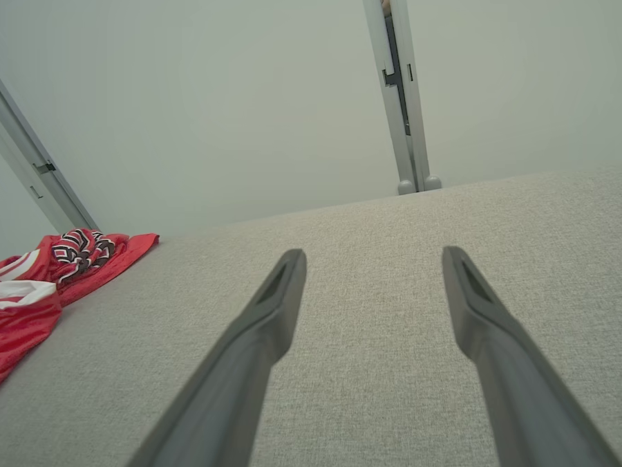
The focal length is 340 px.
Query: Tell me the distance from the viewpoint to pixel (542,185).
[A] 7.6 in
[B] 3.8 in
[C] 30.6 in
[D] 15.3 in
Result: D
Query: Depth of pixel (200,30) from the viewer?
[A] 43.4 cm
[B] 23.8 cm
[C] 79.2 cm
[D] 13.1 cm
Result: C
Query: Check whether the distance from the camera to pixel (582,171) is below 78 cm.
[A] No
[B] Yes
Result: B
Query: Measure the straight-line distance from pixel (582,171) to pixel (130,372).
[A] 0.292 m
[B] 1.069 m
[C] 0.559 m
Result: C
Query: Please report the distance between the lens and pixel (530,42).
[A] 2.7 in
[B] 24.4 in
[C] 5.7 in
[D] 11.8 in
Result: B
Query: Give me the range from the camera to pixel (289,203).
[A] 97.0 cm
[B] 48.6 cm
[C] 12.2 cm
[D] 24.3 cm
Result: A
